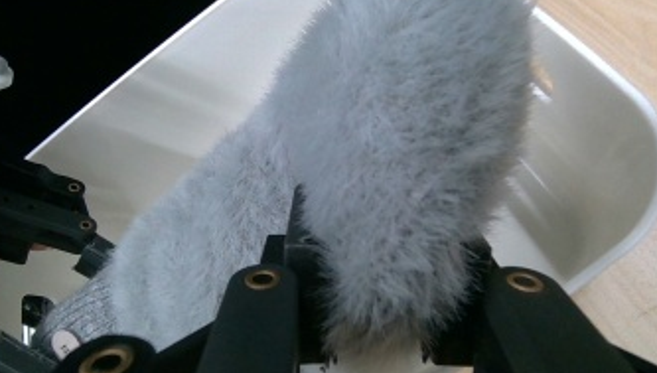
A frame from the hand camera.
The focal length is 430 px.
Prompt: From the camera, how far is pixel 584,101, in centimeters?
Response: 13.9 centimeters

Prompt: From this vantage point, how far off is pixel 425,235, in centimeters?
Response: 7.3 centimeters

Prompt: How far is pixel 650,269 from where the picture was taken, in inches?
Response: 7.2 inches

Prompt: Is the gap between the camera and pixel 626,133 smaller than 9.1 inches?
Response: Yes

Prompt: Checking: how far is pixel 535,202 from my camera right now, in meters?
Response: 0.212 meters

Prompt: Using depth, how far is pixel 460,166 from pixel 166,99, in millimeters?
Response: 215 millimeters

